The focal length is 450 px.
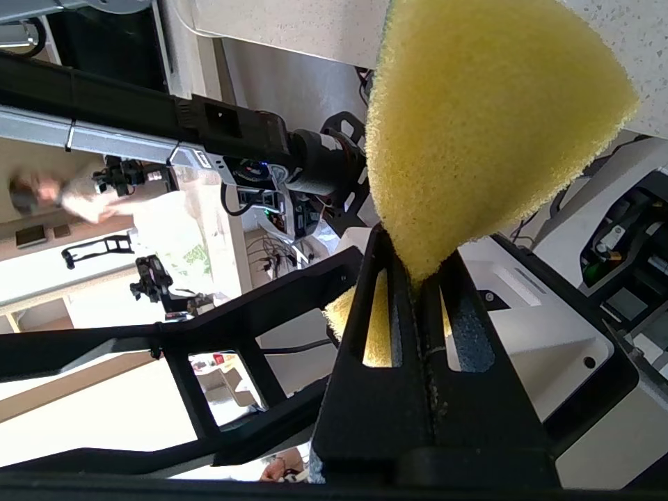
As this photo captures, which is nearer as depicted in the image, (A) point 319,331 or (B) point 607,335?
(A) point 319,331

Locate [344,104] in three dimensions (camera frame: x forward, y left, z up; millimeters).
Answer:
(2100, -53, 684)

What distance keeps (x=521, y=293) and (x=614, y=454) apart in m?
0.164

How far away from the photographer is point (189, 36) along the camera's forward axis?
1.136 m

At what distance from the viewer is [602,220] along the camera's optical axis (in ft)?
3.194

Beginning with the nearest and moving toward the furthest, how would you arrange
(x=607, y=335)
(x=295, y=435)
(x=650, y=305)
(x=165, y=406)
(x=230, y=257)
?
(x=295, y=435)
(x=607, y=335)
(x=650, y=305)
(x=230, y=257)
(x=165, y=406)

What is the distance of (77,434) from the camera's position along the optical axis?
3166mm

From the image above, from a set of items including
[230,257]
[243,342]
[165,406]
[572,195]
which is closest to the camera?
[243,342]

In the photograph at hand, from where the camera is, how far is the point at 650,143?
2.796 feet

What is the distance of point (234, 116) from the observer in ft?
1.695

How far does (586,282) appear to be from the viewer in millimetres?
1062

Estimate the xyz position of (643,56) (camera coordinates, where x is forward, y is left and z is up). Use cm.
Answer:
(29.4, -21.4, 13.4)

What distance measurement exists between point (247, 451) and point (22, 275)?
3118 millimetres

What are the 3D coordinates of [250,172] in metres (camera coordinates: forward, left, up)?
(0.547, 0.099, 0.093)

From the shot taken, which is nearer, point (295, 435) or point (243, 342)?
point (295, 435)

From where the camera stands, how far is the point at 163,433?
3.360m

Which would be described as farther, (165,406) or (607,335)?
(165,406)

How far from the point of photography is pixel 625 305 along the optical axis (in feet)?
2.832

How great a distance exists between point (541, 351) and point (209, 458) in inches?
9.79

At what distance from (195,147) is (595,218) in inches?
35.38

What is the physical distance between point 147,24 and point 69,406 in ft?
9.471

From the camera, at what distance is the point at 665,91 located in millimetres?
289

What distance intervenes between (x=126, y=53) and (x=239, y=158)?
0.982 metres
